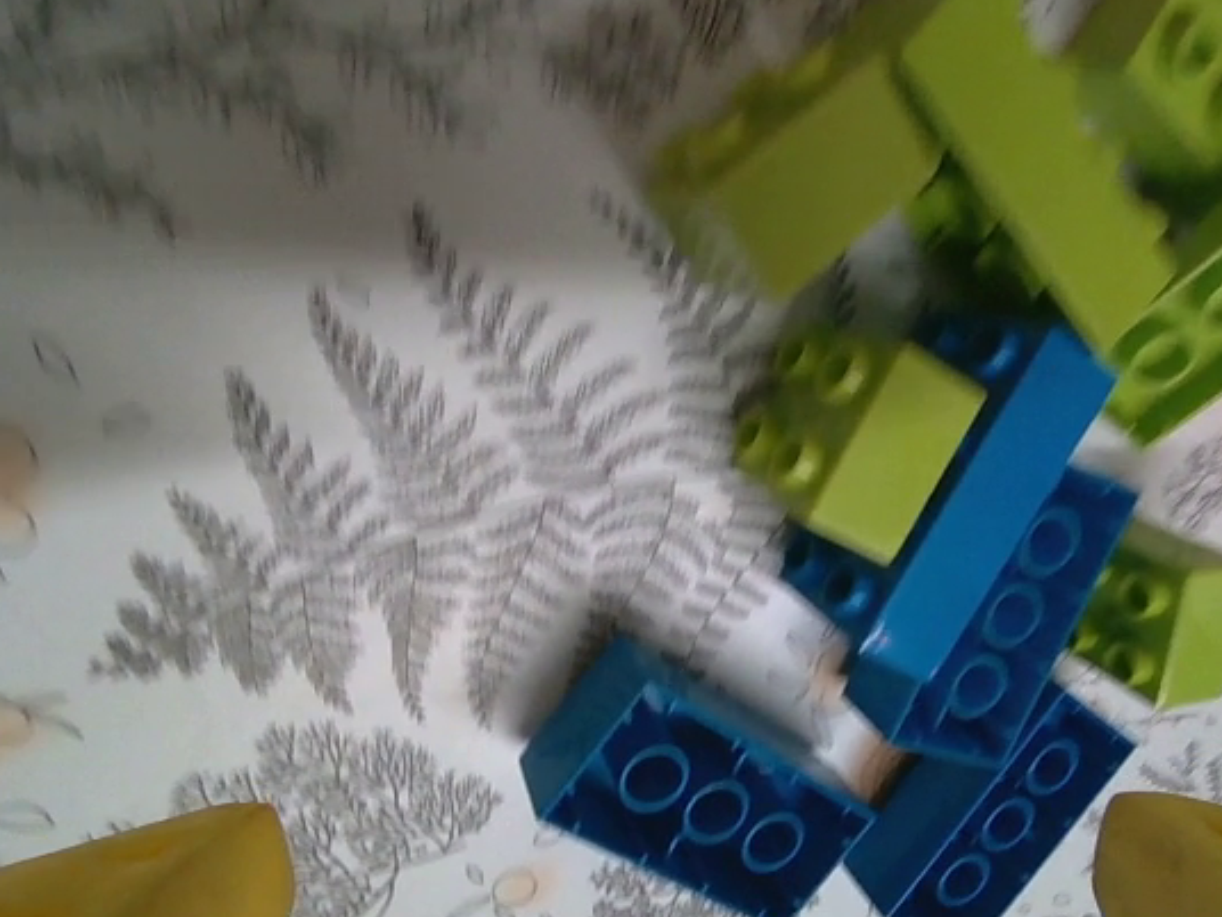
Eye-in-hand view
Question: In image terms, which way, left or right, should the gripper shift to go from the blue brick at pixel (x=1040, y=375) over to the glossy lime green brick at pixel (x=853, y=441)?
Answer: Left

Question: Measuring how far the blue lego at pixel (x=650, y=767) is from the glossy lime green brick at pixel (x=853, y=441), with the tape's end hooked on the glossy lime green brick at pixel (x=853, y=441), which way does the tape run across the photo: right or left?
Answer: Left

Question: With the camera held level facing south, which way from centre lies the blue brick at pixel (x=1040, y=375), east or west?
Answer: West

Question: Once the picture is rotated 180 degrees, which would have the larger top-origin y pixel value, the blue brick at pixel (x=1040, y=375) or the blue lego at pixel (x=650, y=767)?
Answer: The blue brick

